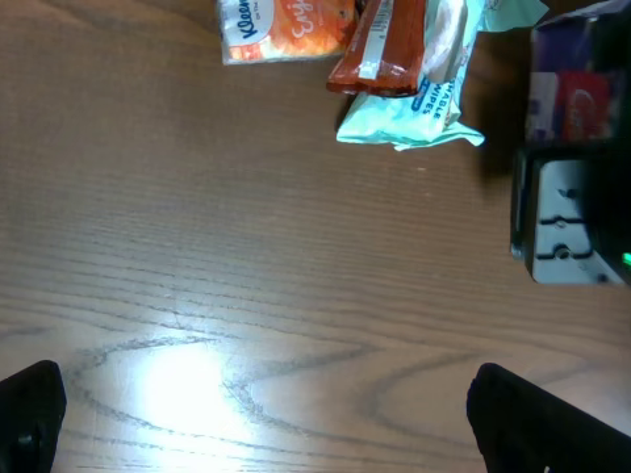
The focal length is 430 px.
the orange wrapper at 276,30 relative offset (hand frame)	right 7 millimeters, up 71 millimeters and forward 175 millimeters
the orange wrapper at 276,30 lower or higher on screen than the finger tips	higher
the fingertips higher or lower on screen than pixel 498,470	higher
